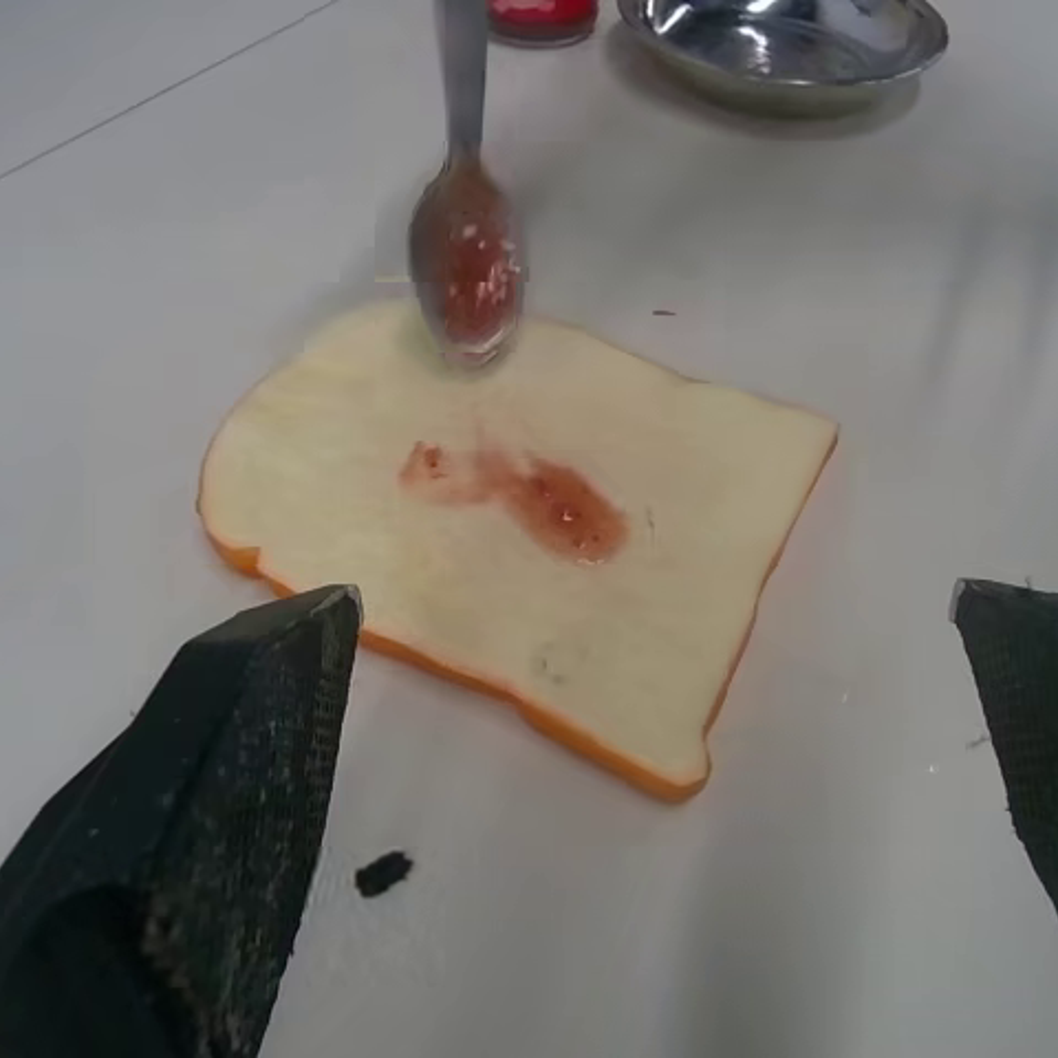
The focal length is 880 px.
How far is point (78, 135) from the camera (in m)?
0.316
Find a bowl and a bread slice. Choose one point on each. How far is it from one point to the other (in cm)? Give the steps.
Bowl: at (765, 56), depth ≈ 37.6 cm
Bread slice: at (558, 523), depth ≈ 20.1 cm
Difference in the image plane ≈ 22.4 cm
Depth difference = 37.6 − 20.1 = 17.5 cm
Total distance = √(difference in the image plane² + depth difference²) = √(22.4² + 17.5²) = 28.4 cm
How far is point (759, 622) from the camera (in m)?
0.201
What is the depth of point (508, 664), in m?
0.177
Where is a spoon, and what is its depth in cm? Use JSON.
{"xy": [466, 258], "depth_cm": 20.7}
